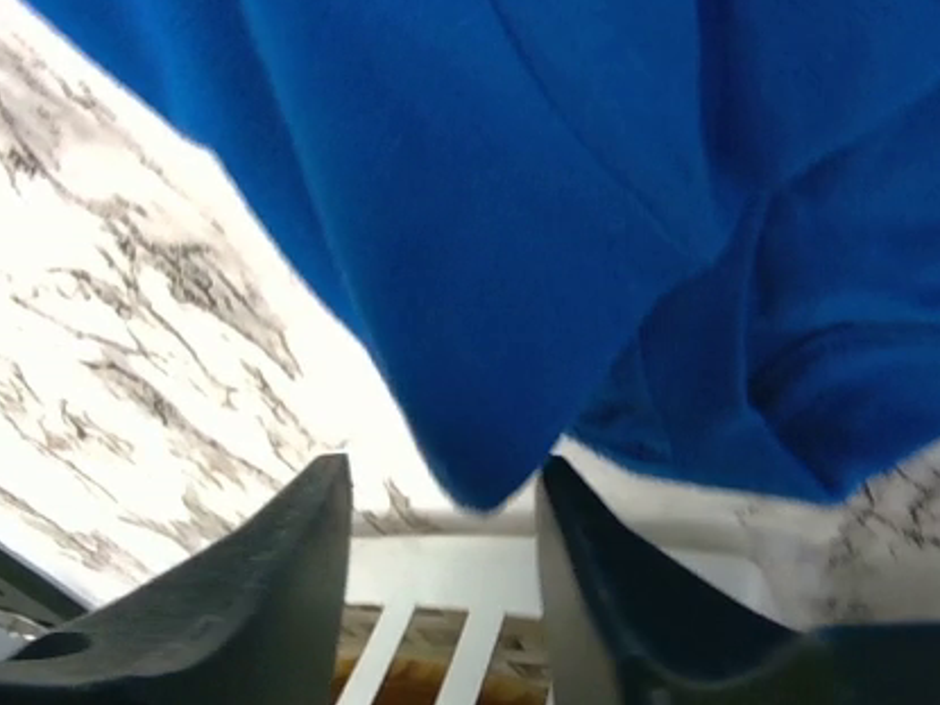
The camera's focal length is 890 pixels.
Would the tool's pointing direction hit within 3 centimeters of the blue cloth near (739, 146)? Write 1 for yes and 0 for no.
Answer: 0
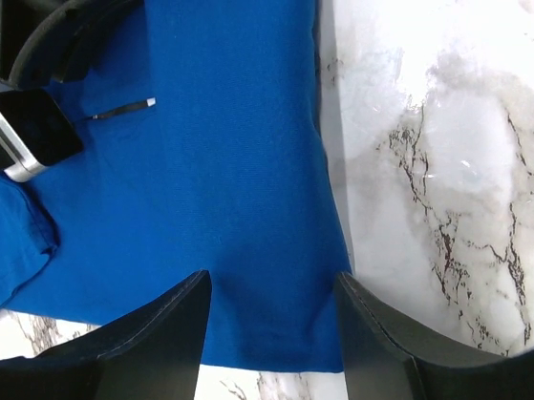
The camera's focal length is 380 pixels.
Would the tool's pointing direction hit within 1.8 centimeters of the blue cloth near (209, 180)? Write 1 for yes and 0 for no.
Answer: 0
